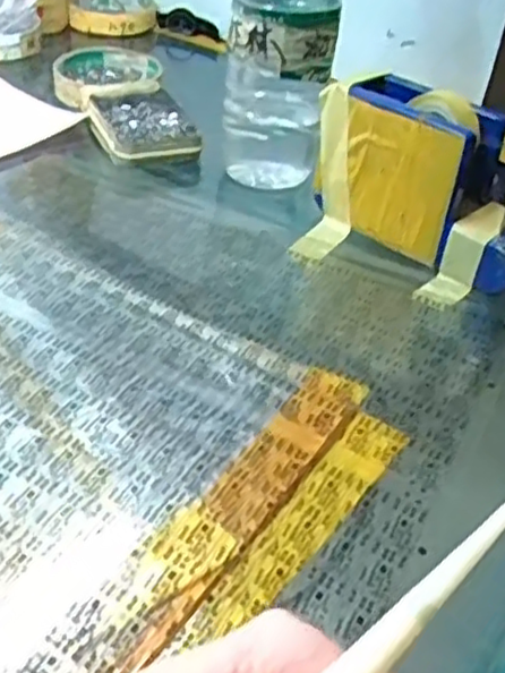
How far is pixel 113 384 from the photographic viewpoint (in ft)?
1.11

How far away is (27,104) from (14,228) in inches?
7.80

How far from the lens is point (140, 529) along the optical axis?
0.28 meters

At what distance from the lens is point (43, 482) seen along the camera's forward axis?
293 millimetres

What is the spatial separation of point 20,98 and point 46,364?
1.095ft

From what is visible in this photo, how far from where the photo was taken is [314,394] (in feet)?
1.14

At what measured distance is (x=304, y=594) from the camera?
0.28 meters

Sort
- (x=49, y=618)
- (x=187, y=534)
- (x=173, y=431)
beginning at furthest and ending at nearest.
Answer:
(x=173, y=431) → (x=187, y=534) → (x=49, y=618)

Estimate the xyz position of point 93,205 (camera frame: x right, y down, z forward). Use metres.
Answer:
(-0.097, -0.079, 0.473)

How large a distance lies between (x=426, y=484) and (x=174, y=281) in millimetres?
164

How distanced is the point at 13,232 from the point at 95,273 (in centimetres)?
6.1

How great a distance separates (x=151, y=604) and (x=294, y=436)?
9.2 centimetres

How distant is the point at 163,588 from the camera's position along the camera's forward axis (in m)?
0.27

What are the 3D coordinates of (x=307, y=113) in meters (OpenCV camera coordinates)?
(0.035, -0.143, 0.504)

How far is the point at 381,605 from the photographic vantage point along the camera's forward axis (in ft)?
0.92

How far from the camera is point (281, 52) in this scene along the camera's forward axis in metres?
0.45

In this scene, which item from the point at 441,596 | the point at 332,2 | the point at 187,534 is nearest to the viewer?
the point at 441,596

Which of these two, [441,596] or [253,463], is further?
[253,463]

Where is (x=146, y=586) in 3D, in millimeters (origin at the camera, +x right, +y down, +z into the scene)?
(-35, 82, 268)

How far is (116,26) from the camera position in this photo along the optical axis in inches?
29.04

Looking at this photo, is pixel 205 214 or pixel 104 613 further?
pixel 205 214

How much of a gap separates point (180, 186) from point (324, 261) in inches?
4.97

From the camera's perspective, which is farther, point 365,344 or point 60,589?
point 365,344
